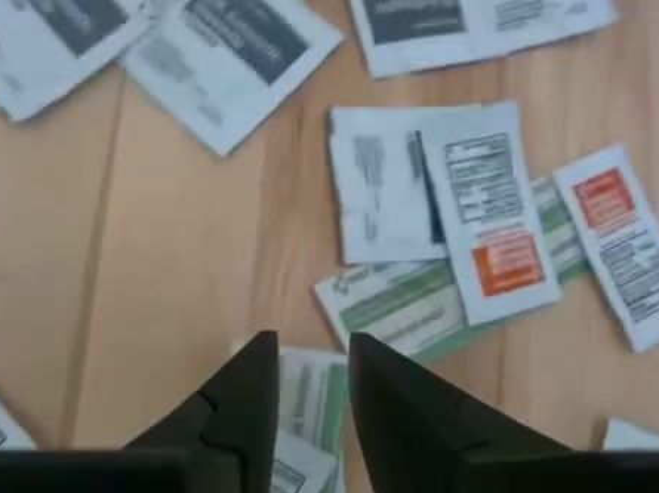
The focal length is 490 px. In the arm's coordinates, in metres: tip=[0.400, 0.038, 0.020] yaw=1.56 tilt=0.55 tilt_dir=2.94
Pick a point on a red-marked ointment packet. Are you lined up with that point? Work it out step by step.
Red-marked ointment packet: at (641, 274)
Going straight down, the gripper lands at: (294, 349)
Gap right in the image ≈ 0.114 m
Gap up in the image ≈ 0.024 m
Image right, in the arm's axes = (cos(yaw), sin(yaw)) = (cos(1.56), sin(1.56)) = (0.011, 1.000)
Image up, in the arm's axes = (-sin(yaw), cos(yaw)) = (-1.000, 0.011)
Move = gap right · image right + gap up · image up = 0.114 · (0.011, 1.000) + 0.024 · (-1.000, 0.011) = (-0.023, 0.114) m
Goal = tip + move = (0.400, 0.038) + (-0.023, 0.114) = (0.377, 0.152) m
Distance to move = √((-0.023)² + 0.114²) = 0.116 m
Lined up (within 0.02 m)? 0.116 ≥ 0.02, so no
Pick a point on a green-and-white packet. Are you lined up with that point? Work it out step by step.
Green-and-white packet: at (394, 301)
Going straight down, the gripper lands at: (294, 349)
Gap right in the image ≈ 0.031 m
Gap up in the image ≈ 0.014 m
Image right, in the arm's axes = (cos(yaw), sin(yaw)) = (cos(1.56), sin(1.56)) = (0.011, 1.000)
Image up, in the arm's axes = (-sin(yaw), cos(yaw)) = (-1.000, 0.011)
Move = gap right · image right + gap up · image up = 0.031 · (0.011, 1.000) + 0.014 · (-1.000, 0.011) = (-0.014, 0.031) m
Goal = tip + move = (0.400, 0.038) + (-0.014, 0.031) = (0.386, 0.069) m
Distance to move = √((-0.014)² + 0.031²) = 0.034 m
Lined up (within 0.02 m)? 0.034 ≥ 0.02, so no
